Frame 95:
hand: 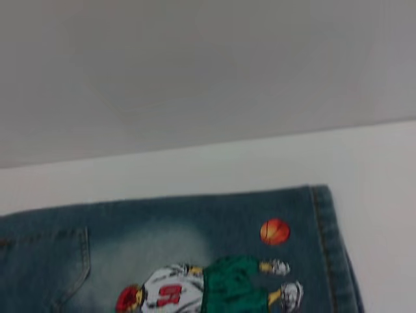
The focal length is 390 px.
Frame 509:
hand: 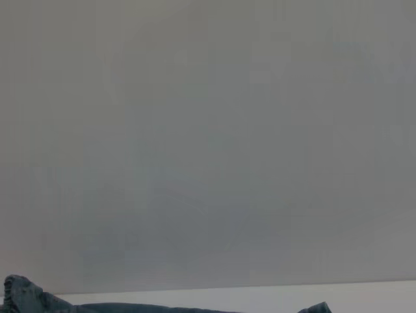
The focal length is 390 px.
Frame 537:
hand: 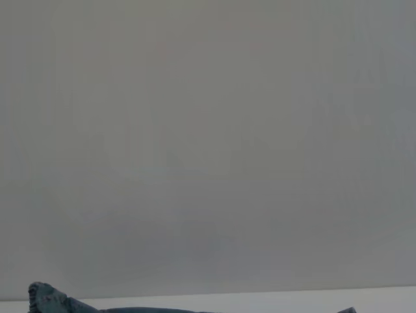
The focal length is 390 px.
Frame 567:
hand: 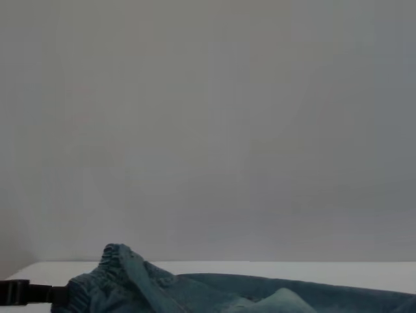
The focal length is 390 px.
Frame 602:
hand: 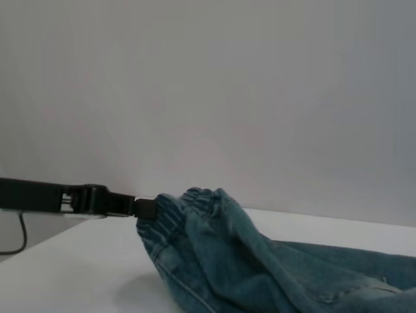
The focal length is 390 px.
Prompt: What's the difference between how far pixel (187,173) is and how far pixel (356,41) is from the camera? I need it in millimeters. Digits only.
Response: 288

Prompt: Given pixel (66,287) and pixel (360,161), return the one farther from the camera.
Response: pixel (66,287)

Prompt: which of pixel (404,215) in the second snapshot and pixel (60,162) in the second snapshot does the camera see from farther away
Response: pixel (60,162) in the second snapshot

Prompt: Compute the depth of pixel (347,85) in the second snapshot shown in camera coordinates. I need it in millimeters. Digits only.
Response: 373

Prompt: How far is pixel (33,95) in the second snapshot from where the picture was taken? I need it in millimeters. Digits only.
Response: 505

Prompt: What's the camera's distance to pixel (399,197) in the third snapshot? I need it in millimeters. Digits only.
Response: 390

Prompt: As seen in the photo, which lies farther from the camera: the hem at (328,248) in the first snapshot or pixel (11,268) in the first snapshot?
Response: pixel (11,268) in the first snapshot

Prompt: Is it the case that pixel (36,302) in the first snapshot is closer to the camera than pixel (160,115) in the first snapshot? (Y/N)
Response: Y.

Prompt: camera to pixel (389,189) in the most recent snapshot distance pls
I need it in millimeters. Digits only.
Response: 438

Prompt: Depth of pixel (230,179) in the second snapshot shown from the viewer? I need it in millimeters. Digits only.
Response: 449

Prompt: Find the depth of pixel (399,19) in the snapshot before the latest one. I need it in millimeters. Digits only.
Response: 351

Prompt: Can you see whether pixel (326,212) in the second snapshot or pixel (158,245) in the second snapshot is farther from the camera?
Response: pixel (158,245) in the second snapshot

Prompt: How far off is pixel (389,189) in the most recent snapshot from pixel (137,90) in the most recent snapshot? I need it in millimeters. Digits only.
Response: 411

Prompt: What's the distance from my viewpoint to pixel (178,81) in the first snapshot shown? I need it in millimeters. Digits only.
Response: 437

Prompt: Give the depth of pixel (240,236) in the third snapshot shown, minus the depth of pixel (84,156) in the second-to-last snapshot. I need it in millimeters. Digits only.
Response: -150

